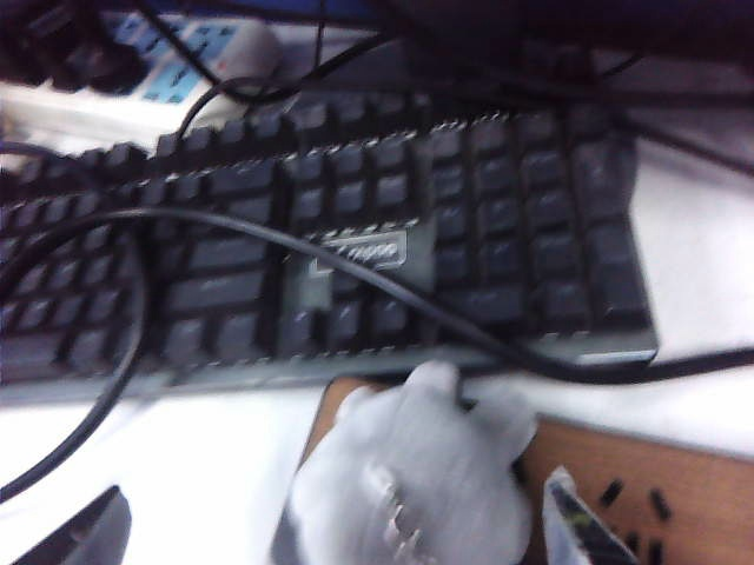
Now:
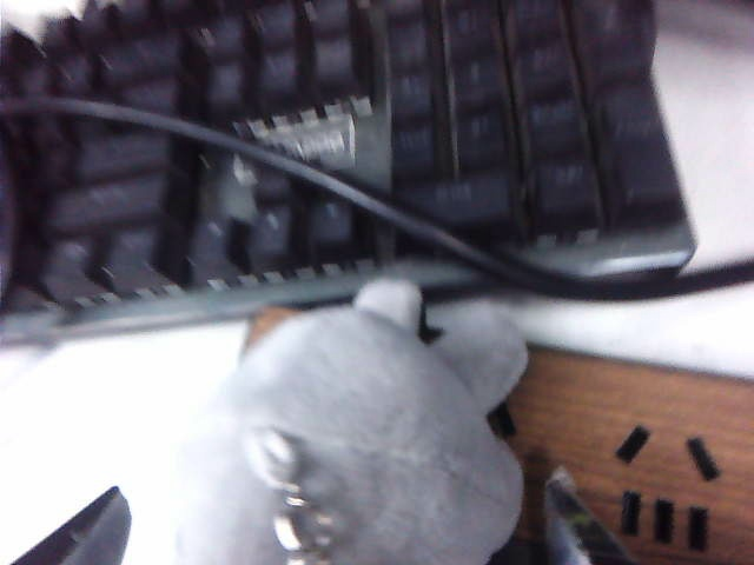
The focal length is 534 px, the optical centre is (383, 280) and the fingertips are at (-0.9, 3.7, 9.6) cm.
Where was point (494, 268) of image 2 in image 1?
[512, 357]
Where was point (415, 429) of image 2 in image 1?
[466, 470]
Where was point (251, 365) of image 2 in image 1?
[357, 423]
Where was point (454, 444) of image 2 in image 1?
[489, 481]
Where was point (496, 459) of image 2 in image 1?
[515, 496]
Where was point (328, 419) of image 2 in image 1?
[413, 460]
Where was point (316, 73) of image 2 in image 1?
[378, 198]
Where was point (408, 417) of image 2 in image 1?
[461, 462]
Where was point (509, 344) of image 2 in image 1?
[524, 415]
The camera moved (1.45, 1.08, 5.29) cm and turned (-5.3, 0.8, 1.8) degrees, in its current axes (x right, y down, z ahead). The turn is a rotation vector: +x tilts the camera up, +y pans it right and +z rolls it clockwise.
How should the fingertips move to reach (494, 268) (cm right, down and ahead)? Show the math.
In image 1: (512, 357)
Lens distortion: small
Corrected for the turn = (512, 357) rotated by (5.3, -0.8, -1.8) degrees = (505, 303)
Disparity in y = 303 − 268 = 35 px
Pixels from centre = 303 − 280 = 23 px
Depth = (focal length × move down − pixels from centre × move ahead) / disparity = (534 × 1.08 − 23 × 5.29) / 35 = (576.72 − 121.67) / 35 = 455.05 / 35 = 13.0 cm
Right of the camera = (x − centre x) × depth / focal length = (494 − 383) × 13.0 / 534 = 2.7 cm
Down from the camera = (y − centre y) × depth / focal length = (268 − 280) × 13.0 / 534 = -0.3 cm
From the fingertips = (right, down, depth) − fingertips = (2.7, -0.3, 13.0) − (-0.9, 3.7, 9.6) = (3.6, -4.0, 3.4) cm
Between the fingers? no
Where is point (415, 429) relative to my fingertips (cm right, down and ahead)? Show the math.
In image 1: (466, 470)
Lens distortion: small
Corrected for the turn = (466, 470) rotated by (5.3, -0.8, -1.8) degrees = (461, 413)
Disparity in x = 461 − 415 = 46 px
Pixels from centre = 461 − 383 = 78 px
Depth = (focal length × move right − pixels from centre × move ahead) / disparity = (534 × 1.45 − 78 × 5.29) / 46 = (774.3 − 412.62) / 46 = 361.68 / 46 = 7.9 cm
Right of the camera = (x − centre x) × depth / focal length = (415 − 383) × 7.9 / 534 = 0.5 cm
Down from the camera = (y − centre y) × depth / focal length = (429 − 280) × 7.9 / 534 = 2.2 cm
From the fingertips = (right, down, depth) − fingertips = (0.5, 2.2, 7.9) − (-0.9, 3.7, 9.6) = (1.4, -1.5, -1.7) cm
Between the fingers? no
